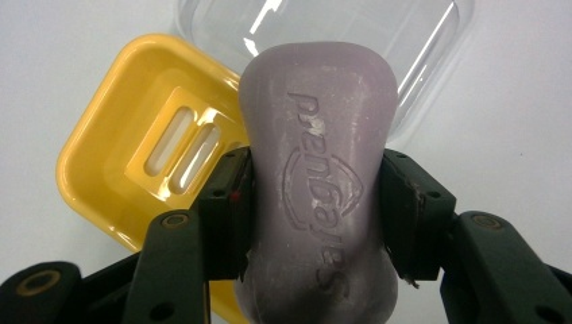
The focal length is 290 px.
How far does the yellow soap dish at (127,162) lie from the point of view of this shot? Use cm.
15.5 cm
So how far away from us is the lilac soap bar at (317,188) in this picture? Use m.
0.080 m
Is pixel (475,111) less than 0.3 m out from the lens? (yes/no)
yes
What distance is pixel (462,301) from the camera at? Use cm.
6.5 cm
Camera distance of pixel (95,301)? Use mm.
61 mm
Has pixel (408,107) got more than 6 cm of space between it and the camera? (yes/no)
yes
